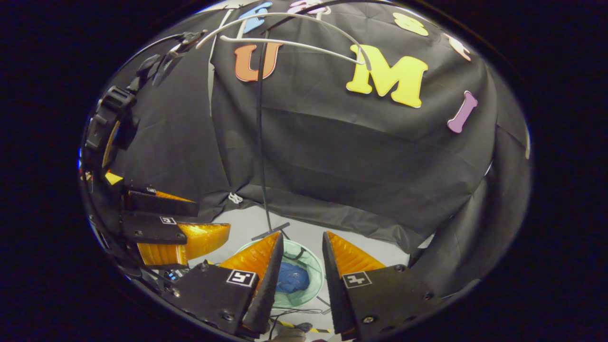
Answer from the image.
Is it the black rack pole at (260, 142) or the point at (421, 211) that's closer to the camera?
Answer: The black rack pole at (260, 142) is in front.
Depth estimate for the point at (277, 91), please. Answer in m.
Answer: I'd say 0.687m.
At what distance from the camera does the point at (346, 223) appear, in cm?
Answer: 125.0cm or so.
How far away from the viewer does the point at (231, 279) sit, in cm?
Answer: Around 7.0cm.
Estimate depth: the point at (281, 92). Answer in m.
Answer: That's 0.687m.
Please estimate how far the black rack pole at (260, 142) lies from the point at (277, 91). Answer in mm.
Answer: I get 350mm.
